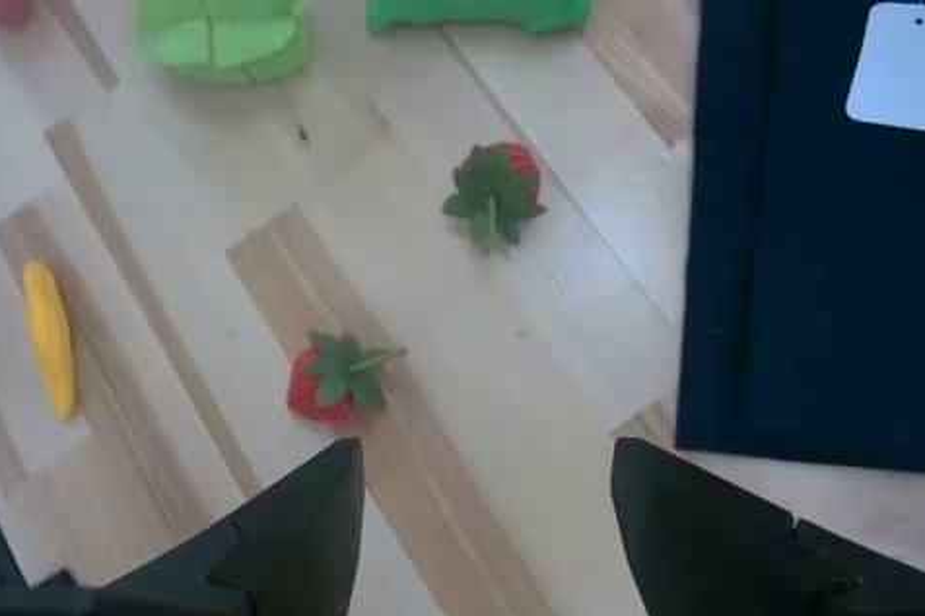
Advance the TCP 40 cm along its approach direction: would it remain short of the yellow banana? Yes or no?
No.
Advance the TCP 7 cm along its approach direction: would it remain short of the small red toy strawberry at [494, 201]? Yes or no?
Yes.
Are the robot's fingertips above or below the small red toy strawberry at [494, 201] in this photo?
In the photo, the robot's fingertips are below the small red toy strawberry at [494, 201].
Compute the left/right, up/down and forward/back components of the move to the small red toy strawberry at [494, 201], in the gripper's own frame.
You'd move 1.3 cm right, 2.6 cm up and 14.7 cm forward.
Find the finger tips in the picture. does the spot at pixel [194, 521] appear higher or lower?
The spot at pixel [194, 521] is lower in the picture.
